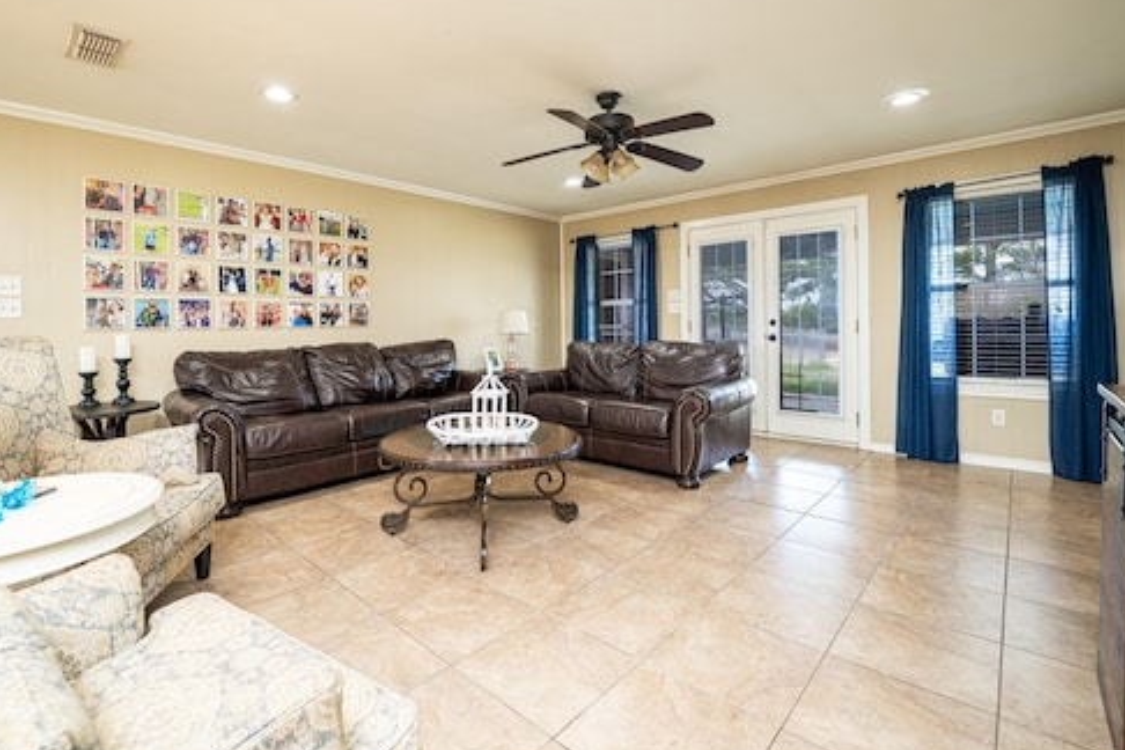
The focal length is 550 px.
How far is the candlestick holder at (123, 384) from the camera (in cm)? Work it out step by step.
Edges: (123, 358), (123, 405)
Physical size ≈ 31.0 cm
Size in pixels = 405 − 358 = 47 px
Distance = focal length × physical size / size in pixels = 550 × 31.0 / 47 = 362.8 cm
